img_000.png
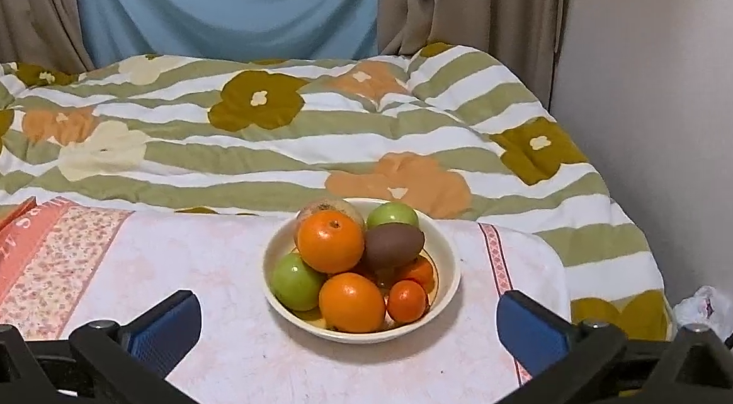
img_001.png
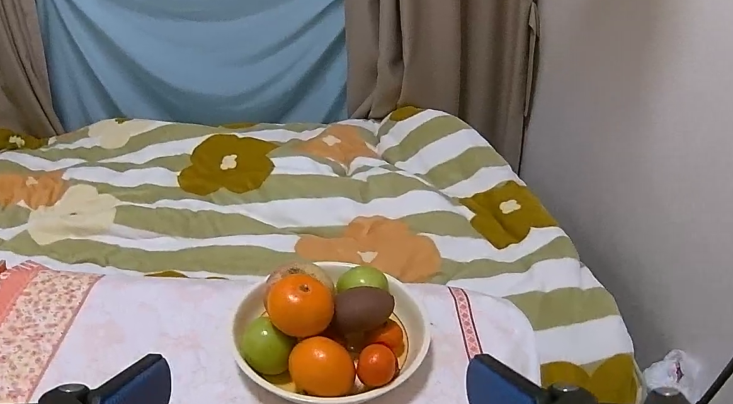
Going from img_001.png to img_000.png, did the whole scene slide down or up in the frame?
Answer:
up
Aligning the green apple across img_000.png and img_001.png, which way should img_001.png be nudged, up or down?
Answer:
up
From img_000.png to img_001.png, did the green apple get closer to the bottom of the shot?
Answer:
yes
